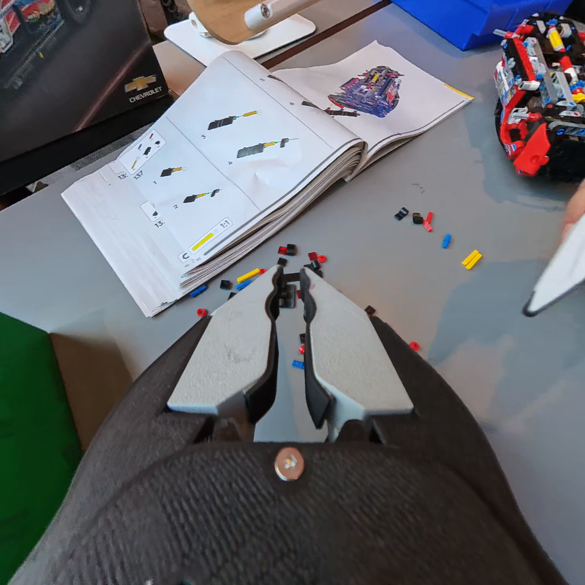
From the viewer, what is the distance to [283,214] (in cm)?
24.6

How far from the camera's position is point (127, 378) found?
197 millimetres

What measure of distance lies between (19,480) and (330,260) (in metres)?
0.250

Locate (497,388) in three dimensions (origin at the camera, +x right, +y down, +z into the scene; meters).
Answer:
(0.169, 0.080, 0.203)

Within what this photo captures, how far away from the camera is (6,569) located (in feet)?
0.328

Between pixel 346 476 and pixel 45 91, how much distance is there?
1.446 ft

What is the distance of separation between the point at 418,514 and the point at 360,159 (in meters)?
0.300

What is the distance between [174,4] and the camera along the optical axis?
54.54 inches

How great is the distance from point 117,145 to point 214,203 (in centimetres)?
18.7

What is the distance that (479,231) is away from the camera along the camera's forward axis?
26.8 centimetres

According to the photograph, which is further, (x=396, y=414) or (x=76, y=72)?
(x=76, y=72)

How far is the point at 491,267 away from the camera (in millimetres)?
250

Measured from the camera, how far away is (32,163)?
287 millimetres

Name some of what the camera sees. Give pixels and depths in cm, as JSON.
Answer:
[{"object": "paper manual", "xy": [221, 164], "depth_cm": 25.8}]

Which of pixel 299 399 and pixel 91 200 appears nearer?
pixel 299 399

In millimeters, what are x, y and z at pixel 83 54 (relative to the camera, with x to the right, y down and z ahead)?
(-229, -262, 270)

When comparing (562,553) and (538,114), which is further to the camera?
(538,114)

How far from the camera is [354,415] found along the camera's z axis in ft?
0.210
